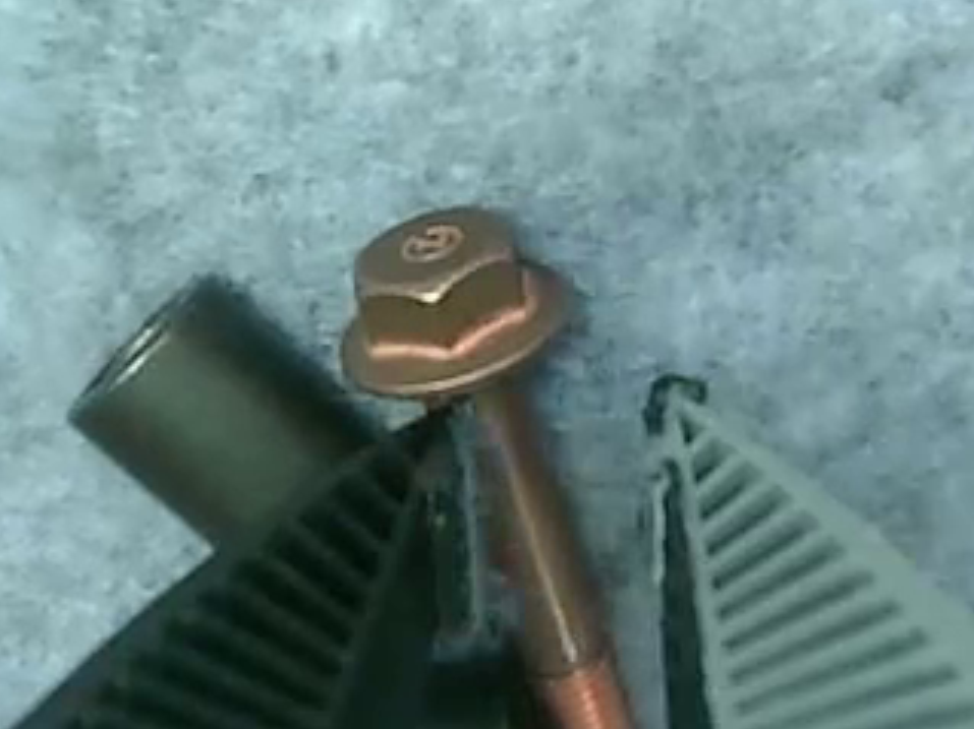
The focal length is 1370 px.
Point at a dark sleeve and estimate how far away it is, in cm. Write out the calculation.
Position in the image: (206, 401)
Edge pixels: (153, 493), (297, 344)
Apparent size = √((297 - 153)² + (493 - 344)²) = 207 px
Real size ≈ 1.8 cm
Distance from the camera = focal length × real size / apparent size = 1370 × 1.8 / 207 = 11.9 cm
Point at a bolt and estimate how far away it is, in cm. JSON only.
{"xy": [520, 526], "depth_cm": 12.5}
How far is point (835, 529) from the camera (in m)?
0.101
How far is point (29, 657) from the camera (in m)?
0.147
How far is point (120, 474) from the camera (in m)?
0.138
